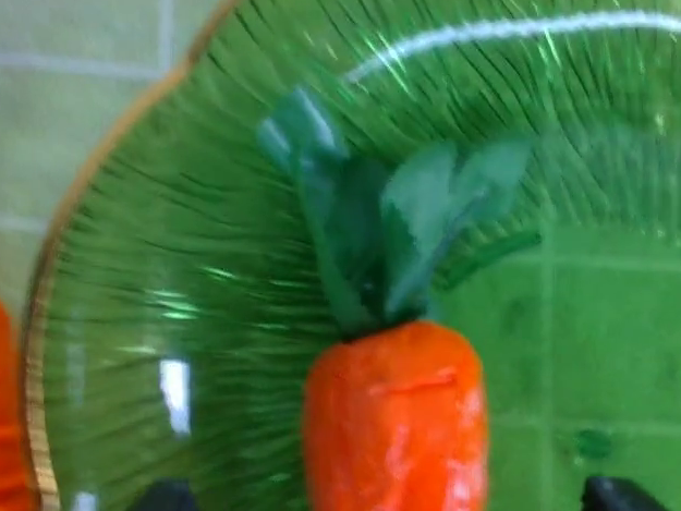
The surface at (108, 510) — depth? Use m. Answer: 0.205 meters
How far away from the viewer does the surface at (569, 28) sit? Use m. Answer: 0.216 meters
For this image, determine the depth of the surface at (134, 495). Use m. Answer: 0.211 meters
